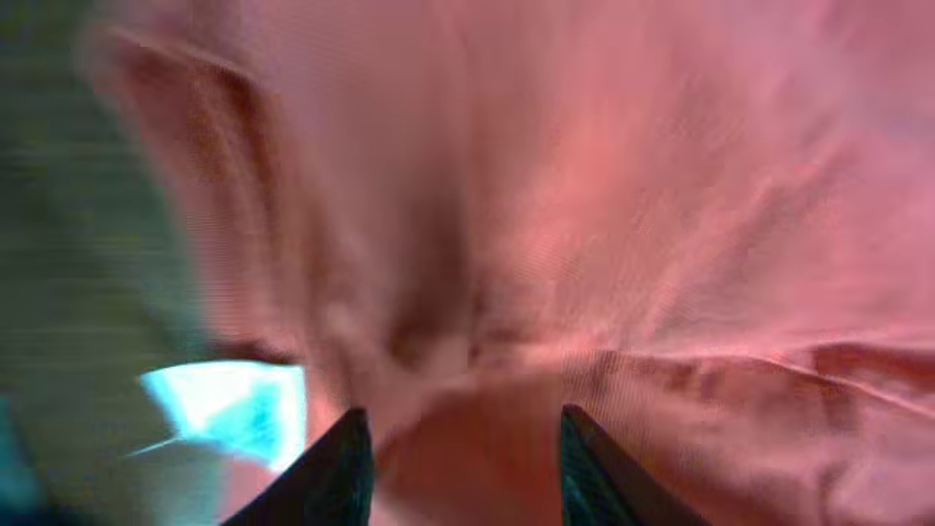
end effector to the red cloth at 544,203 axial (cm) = 3.7
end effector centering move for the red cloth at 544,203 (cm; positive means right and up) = (+1.8, +3.5)
